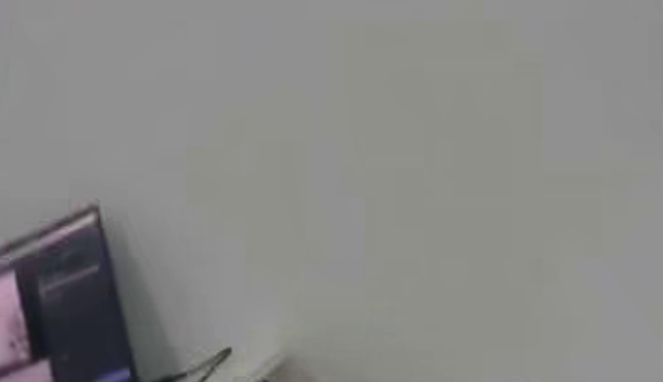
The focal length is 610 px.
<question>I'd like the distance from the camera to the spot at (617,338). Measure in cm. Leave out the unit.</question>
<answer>64.8</answer>
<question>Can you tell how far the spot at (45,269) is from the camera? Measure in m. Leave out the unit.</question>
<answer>0.828</answer>
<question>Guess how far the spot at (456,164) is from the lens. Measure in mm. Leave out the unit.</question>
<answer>698</answer>
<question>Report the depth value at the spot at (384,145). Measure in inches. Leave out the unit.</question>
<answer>28.4</answer>
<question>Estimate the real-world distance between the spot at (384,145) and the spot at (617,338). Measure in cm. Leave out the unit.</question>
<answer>34.3</answer>
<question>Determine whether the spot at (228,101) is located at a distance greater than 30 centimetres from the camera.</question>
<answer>yes</answer>
